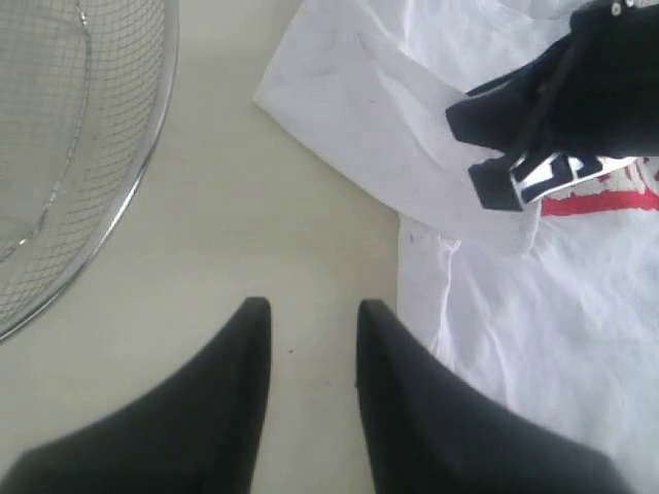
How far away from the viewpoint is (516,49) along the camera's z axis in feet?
1.340

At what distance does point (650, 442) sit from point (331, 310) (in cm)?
22.1

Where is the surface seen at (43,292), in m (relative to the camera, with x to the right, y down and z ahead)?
(-0.113, 0.028, 0.204)

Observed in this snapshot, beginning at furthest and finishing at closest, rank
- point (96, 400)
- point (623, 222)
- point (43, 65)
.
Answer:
point (623, 222) → point (43, 65) → point (96, 400)

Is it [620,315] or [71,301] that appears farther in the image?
[620,315]

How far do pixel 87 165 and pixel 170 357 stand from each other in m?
0.115

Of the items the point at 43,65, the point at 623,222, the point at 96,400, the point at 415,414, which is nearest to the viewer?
the point at 415,414

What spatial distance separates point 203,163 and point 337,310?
4.62 inches

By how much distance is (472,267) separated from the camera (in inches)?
12.57

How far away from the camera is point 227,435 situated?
0.205ft

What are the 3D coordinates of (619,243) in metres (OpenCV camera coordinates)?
(0.208, 0.014, 0.365)

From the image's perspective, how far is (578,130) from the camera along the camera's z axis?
20.3 cm

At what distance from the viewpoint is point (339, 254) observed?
0.304m

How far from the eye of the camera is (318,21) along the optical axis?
0.360 metres

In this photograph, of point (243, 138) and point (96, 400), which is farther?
point (243, 138)

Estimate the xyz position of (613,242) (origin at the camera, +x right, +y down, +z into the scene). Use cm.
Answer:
(20.3, 1.3, 36.3)

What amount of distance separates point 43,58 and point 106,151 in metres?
0.070

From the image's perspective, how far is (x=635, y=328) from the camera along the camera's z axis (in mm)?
348

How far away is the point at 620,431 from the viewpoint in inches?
12.47

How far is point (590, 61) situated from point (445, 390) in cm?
16.8

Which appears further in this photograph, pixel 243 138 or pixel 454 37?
pixel 454 37

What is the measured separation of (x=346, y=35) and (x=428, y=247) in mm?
160

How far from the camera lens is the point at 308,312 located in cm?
28.6
